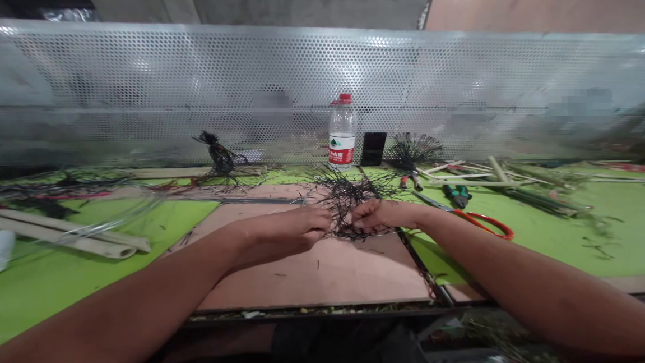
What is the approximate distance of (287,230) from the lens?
27.0cm

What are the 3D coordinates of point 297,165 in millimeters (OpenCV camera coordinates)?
(-101, -89, 753)

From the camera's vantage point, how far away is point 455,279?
23.0 centimetres

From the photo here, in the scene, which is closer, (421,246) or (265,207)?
(421,246)

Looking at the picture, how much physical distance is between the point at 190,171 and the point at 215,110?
1.873ft

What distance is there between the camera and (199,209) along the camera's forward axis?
441 mm

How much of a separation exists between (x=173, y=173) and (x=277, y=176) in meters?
0.387

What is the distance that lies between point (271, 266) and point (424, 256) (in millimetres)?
248

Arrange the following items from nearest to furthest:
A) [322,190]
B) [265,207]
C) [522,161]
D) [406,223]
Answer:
[406,223] < [265,207] < [322,190] < [522,161]

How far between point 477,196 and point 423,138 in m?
0.339

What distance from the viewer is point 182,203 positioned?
1.549 ft

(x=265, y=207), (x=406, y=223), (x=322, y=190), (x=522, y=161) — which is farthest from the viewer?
(x=522, y=161)

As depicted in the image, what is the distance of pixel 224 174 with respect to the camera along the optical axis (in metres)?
0.603

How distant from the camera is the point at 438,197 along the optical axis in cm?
46.1

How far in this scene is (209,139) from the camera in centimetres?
47.4

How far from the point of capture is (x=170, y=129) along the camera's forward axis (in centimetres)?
110.4

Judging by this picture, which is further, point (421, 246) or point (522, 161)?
point (522, 161)

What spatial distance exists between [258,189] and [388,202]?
401 millimetres

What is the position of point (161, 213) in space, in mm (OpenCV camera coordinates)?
(-378, 101, 432)

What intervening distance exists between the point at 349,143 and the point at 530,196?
0.544m

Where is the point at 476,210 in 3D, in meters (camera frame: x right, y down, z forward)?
(0.380, 0.094, 0.408)

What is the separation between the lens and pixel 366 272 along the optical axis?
0.255 m

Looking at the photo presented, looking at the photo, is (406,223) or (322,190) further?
(322,190)
